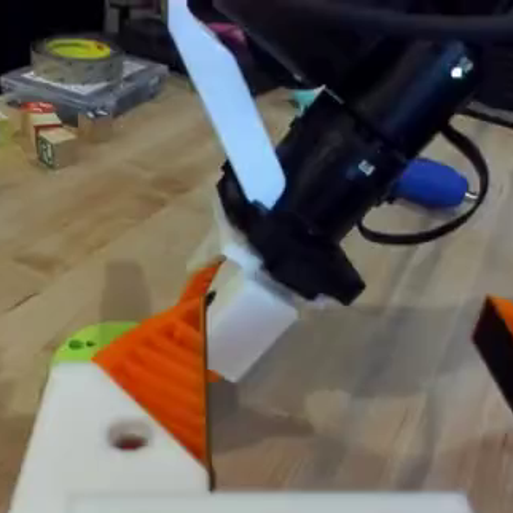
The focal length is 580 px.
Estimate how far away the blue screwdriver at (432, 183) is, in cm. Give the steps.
Physical span ≈ 4.7 cm
Opposite edges: (425, 206), (439, 162)
Span in the image = √((439 - 425)² + (206 - 162)²) = 46 px
Distance = focal length × physical span / span in the image = 580 × 4.7 / 46 = 59.3 cm
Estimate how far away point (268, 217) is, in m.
0.262
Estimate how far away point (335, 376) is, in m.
0.404
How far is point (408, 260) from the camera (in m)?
0.536
